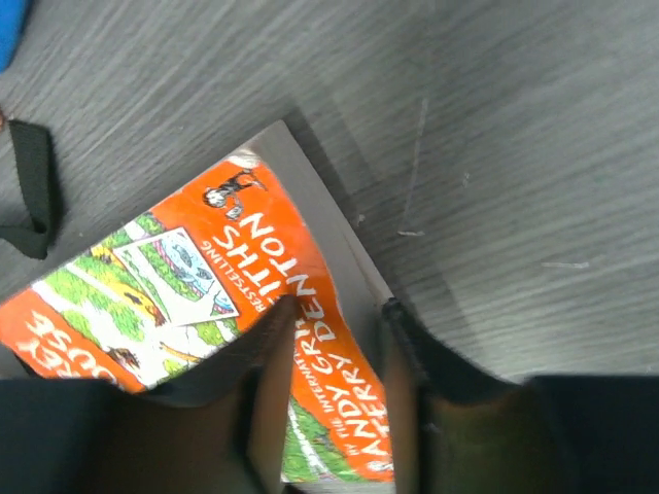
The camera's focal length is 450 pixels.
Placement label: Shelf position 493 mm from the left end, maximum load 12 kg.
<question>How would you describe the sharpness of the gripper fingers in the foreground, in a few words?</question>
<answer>Blurry and out of focus.</answer>
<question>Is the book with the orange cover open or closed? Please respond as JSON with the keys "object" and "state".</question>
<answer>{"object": "book", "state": "closed"}</answer>
<question>Estimate depth: the black strap at (36, 173). In mm, please.</question>
<answer>about 202 millimetres</answer>
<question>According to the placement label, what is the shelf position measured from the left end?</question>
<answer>The label gives the shelf position as 493 mm from the left end.</answer>
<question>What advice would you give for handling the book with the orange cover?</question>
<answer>Grip the book firmly but gently by its edges so that the cover and pages are not bent or torn.</answer>
<question>Less than 300 millimetres from the camera: is that where the point at (76, 48) is? Return a boolean.</question>
<answer>true</answer>
